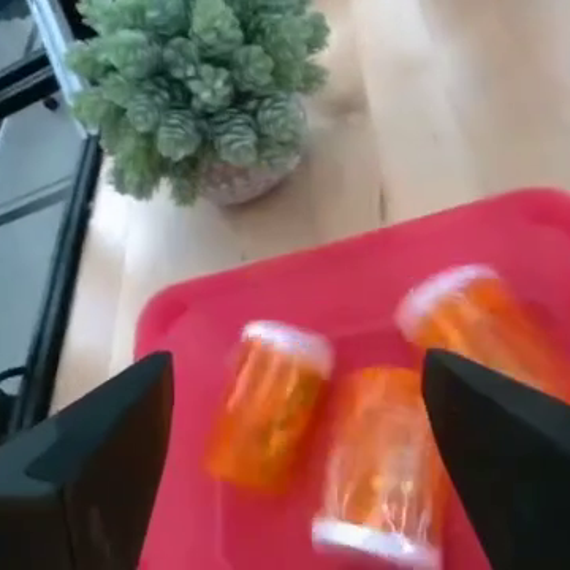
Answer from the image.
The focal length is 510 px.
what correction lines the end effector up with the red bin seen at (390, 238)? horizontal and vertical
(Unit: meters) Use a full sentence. Aligning the claw with the red bin seen at (390, 238) in the end effector's frame takes 0.040 m to the right and 0.002 m up.
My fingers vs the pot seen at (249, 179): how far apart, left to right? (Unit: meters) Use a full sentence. Seen from the wrist camera, the pot seen at (249, 179) is offset from the fingertips by 0.017 m to the left.
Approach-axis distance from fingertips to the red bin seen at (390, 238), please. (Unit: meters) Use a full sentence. Only counting the approach direction, the red bin seen at (390, 238) is forward of the fingertip plane by 0.100 m.
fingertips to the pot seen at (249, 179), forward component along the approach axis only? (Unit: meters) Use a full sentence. Along the tool axis, the pot seen at (249, 179) sits beyond the tool tip by 0.196 m.
